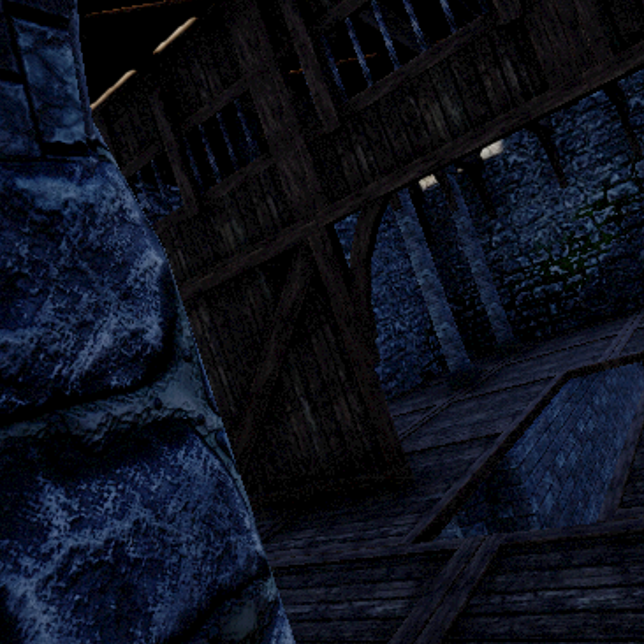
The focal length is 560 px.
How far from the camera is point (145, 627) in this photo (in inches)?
48.3

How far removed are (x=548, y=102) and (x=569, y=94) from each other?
0.59 feet

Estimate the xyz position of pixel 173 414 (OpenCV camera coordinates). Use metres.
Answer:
(-0.35, 0.22, 1.42)

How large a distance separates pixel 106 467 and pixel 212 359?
6.34 metres

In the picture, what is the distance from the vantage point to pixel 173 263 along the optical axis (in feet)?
25.0

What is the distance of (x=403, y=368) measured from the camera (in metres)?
15.3

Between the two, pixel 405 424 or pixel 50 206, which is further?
pixel 405 424

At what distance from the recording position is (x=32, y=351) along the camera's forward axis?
1.22 meters

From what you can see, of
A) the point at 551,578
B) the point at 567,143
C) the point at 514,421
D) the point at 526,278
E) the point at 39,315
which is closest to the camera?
the point at 39,315

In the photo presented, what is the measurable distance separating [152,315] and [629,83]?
1648 cm

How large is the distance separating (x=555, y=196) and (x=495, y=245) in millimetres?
2275

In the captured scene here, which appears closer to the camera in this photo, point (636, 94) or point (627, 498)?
point (627, 498)

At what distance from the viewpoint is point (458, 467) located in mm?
6302

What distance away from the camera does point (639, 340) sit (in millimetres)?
9808

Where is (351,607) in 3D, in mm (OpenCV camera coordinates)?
(224, 1956, 3964)

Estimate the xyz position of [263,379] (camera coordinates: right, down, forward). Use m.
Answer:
(-0.67, 0.67, 6.97)

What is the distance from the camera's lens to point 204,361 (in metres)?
7.61

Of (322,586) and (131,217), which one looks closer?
(131,217)

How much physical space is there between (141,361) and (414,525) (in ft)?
13.8

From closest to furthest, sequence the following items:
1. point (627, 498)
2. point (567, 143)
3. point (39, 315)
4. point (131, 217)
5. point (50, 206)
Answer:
1. point (39, 315)
2. point (50, 206)
3. point (131, 217)
4. point (627, 498)
5. point (567, 143)

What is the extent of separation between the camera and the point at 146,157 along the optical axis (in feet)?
24.8

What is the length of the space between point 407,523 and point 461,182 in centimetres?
1395

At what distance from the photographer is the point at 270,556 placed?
5.62 meters
